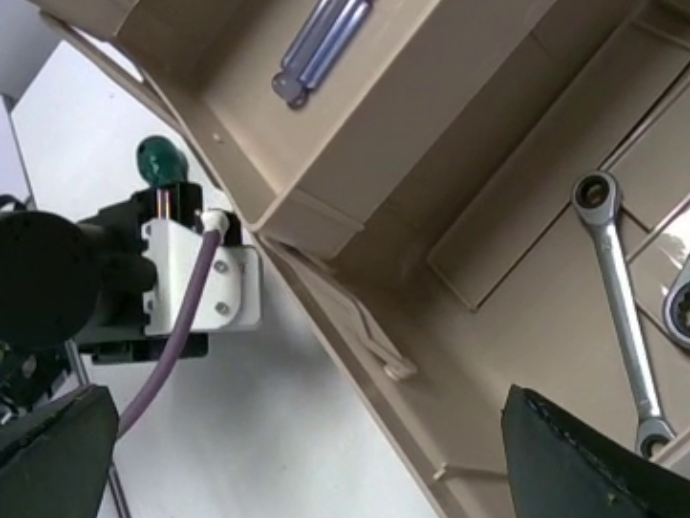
[INFO] the spot at <641, 371>/the spot at <245, 21> farther from lens: The spot at <245, 21>
[INFO] the spot at <194, 341> distance from viewpoint: 400 mm
[INFO] depth reading for the spot at <448, 385>: 343 mm
